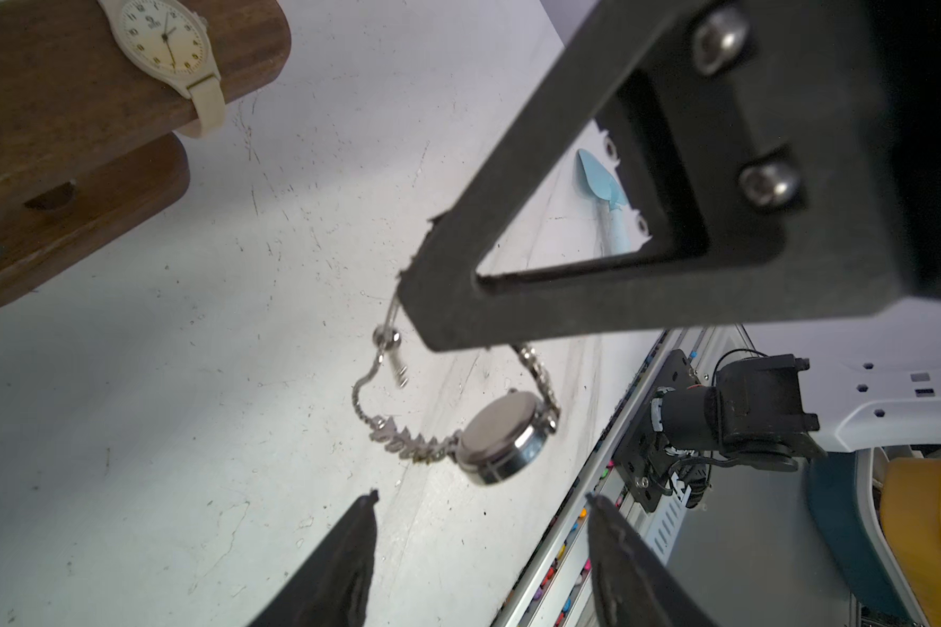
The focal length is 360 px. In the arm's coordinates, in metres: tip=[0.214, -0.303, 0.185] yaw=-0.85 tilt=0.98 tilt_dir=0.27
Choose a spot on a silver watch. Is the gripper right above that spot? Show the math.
Silver watch: at (501, 440)
Going straight down, the gripper lands at: (343, 486)
Offset right in the image ≈ -0.006 m, ignoring height (the point only appears right of the landing spot because of the viewpoint)
Offset up in the image ≈ 0.017 m
Image right, in the arm's axes = (cos(yaw), sin(yaw)) = (cos(-0.85), sin(-0.85)) = (0.660, -0.751)
Image up, in the arm's axes = (-sin(yaw), cos(yaw)) = (0.751, 0.660)
Move = offset right × image right + offset up × image up = -0.006 × (0.660, -0.751) + 0.017 × (0.751, 0.660) = (0.009, 0.016) m
Goal = tip + move = (0.214, -0.303) + (0.009, 0.016) = (0.223, -0.287) m
Distance to move = √(0.009² + 0.016²) = 0.018 m
Lined up (within 0.02 m)? 0.018 < 0.02, so yes
